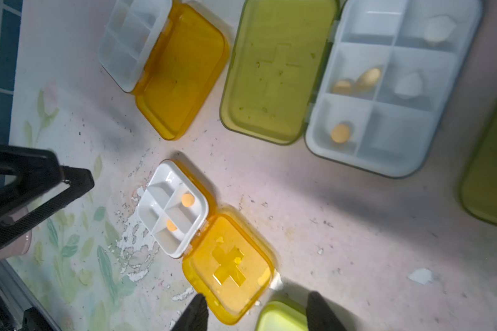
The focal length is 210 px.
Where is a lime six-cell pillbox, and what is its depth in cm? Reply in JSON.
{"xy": [279, 64], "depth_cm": 16.2}
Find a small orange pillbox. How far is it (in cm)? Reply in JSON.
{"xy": [209, 233], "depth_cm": 18.8}
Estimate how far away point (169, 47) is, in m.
0.205
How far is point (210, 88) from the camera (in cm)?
18.9
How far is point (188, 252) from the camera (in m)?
0.197
